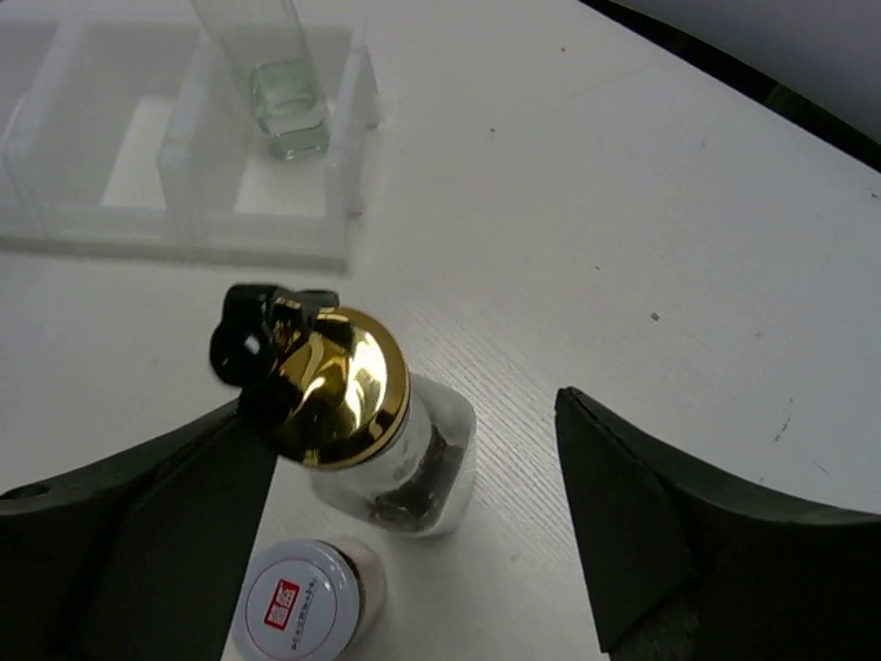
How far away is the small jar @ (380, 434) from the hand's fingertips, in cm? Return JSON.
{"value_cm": 3.9}
